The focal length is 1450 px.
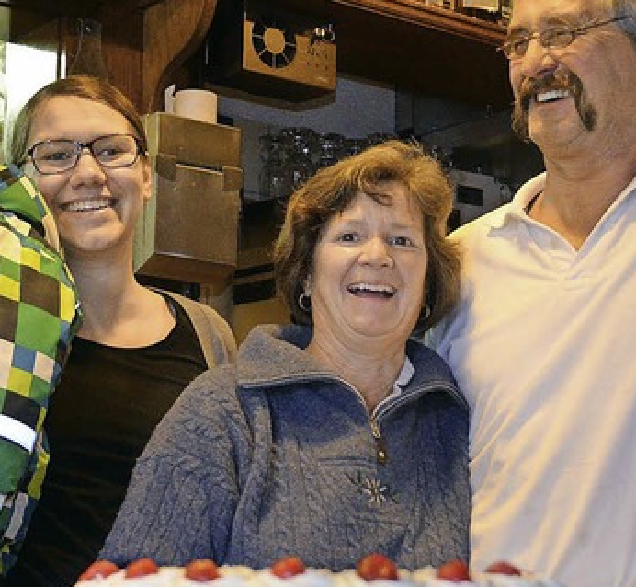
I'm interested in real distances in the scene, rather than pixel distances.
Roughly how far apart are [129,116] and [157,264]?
700 mm

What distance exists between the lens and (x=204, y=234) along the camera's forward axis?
2.97 m

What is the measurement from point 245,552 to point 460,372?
17.8 inches

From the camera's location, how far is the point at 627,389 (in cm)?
180

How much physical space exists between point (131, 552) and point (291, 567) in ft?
2.44

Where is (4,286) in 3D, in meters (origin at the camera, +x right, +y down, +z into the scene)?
(-0.40, -0.01, 1.86)

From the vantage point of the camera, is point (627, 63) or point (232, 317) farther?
point (232, 317)

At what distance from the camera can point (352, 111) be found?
13.0 feet

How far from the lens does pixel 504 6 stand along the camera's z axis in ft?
11.7

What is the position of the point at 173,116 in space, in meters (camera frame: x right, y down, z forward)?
(-0.29, -0.36, 2.94)

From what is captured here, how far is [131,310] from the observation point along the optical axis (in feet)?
7.18

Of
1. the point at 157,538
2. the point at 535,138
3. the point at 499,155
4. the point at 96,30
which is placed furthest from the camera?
the point at 499,155

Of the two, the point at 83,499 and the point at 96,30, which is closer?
the point at 83,499

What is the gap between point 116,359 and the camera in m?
2.10

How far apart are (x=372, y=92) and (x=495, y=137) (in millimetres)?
356

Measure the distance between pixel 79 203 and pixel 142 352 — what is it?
244mm

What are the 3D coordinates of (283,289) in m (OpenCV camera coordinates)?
(-0.05, 0.00, 2.01)

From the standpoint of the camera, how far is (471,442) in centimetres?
187

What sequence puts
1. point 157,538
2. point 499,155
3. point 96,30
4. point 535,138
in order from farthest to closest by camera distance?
point 499,155 > point 96,30 > point 535,138 > point 157,538

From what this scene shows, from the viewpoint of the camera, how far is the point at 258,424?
1.72 meters

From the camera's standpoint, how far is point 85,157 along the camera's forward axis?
7.16ft

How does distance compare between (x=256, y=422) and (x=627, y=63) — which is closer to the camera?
(x=256, y=422)

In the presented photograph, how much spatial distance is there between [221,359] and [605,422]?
657 millimetres
